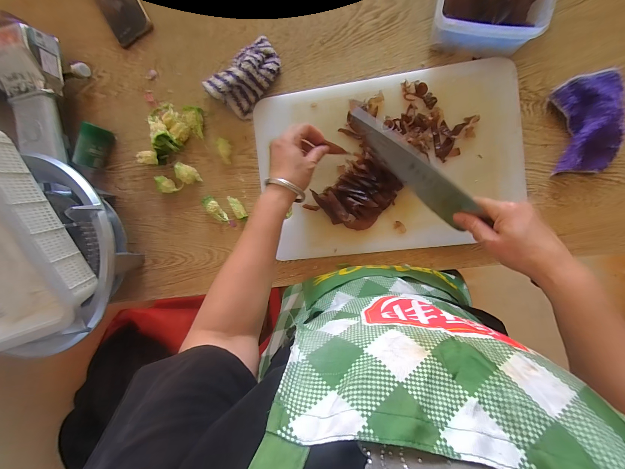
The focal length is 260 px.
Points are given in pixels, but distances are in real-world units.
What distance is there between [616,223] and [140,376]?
0.683 metres

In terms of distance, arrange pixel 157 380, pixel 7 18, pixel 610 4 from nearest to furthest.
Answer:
pixel 157 380 < pixel 610 4 < pixel 7 18

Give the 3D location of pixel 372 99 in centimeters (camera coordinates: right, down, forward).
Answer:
(10.1, -22.5, 44.0)

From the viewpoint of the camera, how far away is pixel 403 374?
16.7cm

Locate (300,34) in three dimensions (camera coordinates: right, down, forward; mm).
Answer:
(-21, -358, 472)

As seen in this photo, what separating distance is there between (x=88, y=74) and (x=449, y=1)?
657 mm

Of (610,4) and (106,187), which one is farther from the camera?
(106,187)

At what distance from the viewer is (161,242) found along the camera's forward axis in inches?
20.58

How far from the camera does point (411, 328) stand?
0.203 meters

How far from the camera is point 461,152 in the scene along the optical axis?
0.429m

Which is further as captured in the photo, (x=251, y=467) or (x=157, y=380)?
(x=157, y=380)

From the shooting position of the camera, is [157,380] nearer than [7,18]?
Yes

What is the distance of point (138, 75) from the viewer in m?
0.512

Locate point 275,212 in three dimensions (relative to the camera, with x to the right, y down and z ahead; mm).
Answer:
(-46, -28, 329)

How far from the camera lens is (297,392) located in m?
0.163

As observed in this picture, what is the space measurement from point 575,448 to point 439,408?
0.068m

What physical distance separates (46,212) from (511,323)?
45.89 inches

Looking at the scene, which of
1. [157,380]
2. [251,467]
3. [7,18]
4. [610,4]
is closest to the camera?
[251,467]

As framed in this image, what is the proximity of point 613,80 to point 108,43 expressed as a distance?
2.839 feet

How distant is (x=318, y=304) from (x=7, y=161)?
47.6 cm

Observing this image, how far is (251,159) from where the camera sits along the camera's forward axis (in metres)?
0.488

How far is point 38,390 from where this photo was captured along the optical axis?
1.807 feet

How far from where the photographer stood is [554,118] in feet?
1.360
